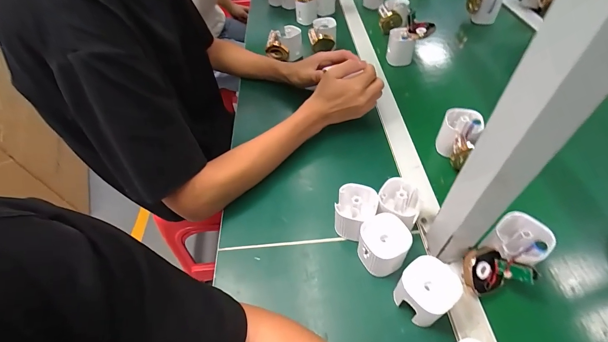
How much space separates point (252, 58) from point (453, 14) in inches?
38.90

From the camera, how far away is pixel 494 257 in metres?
0.36

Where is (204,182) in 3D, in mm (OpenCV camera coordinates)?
(-145, 16, 416)

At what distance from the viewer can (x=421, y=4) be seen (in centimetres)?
112.7

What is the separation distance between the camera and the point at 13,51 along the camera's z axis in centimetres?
35.7

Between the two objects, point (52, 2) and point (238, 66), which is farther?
point (238, 66)

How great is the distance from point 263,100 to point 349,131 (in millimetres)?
237

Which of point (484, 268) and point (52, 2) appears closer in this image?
point (52, 2)

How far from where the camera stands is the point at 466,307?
35.3 cm

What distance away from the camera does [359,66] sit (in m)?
0.50

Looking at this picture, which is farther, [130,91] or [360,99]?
[360,99]

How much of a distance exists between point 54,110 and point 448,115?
61.3cm

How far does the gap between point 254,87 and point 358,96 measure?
29.8cm

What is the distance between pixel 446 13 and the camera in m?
1.21

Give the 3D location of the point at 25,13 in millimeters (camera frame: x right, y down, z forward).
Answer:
(-298, -169, 305)

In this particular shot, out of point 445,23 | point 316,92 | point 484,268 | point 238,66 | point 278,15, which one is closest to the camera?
point 484,268

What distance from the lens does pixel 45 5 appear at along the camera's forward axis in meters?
0.29

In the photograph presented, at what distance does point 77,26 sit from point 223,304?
0.33 meters

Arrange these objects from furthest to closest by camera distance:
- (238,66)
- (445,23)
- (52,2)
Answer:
(445,23) → (238,66) → (52,2)

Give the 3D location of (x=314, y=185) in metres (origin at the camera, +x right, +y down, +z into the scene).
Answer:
(0.017, 0.025, 0.497)

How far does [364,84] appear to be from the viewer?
20.26 inches

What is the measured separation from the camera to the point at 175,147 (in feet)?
1.25

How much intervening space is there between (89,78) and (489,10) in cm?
91.7
